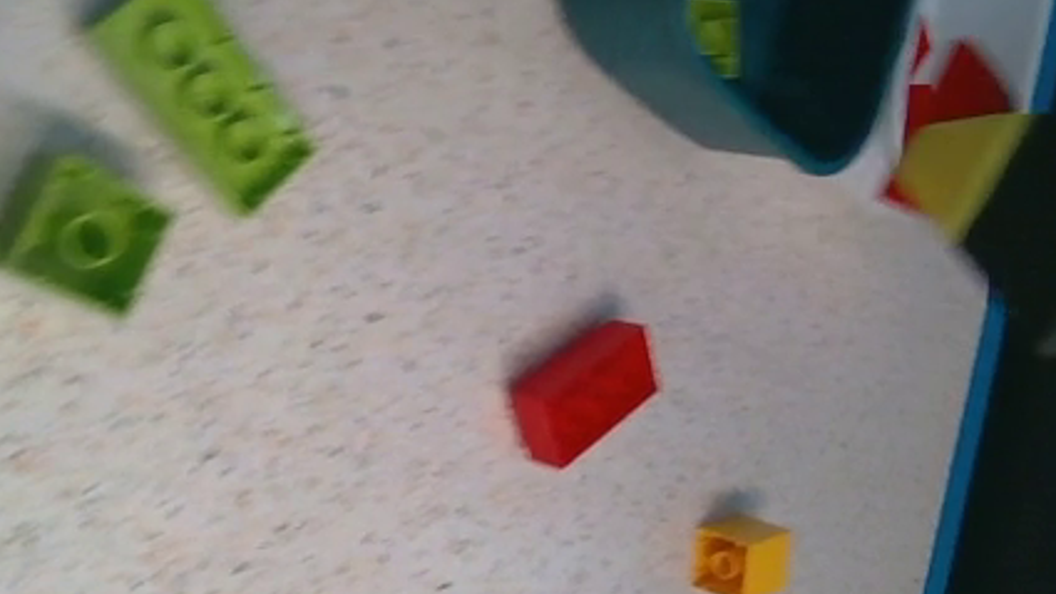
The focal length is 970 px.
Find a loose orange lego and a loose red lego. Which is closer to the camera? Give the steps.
Loose orange lego: at (741, 557), depth ~ 47.1 cm
Loose red lego: at (582, 393), depth ~ 37.5 cm
Depths: 37.5 < 47.1
Closer: loose red lego
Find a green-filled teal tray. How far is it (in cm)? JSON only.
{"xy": [828, 60], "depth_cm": 43.2}
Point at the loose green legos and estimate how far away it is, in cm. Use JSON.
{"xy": [204, 88], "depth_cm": 26.4}
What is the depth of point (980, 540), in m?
0.756
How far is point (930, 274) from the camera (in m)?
0.641
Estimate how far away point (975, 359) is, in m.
0.736
